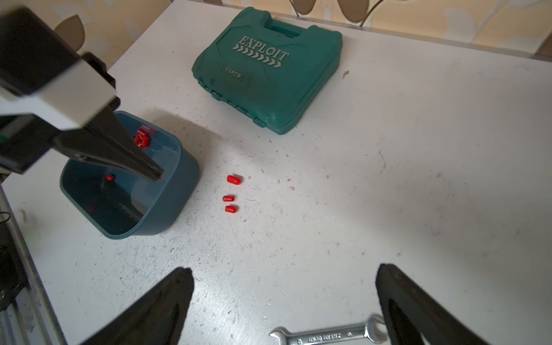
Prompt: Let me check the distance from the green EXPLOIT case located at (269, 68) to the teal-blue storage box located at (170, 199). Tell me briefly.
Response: Roughly 257 mm.

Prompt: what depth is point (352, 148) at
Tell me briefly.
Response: Looks like 300 mm.

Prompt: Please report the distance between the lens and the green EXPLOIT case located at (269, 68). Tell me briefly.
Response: About 330 mm from the camera.

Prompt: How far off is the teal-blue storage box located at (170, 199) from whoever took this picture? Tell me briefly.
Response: Its depth is about 301 mm.

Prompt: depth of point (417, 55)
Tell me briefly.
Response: About 331 mm from the camera.

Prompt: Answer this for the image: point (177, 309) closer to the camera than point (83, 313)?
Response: yep

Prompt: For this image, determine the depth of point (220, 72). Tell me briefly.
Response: The camera is 355 mm from point (220, 72).

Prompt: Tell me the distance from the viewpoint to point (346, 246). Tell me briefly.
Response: 255 mm.

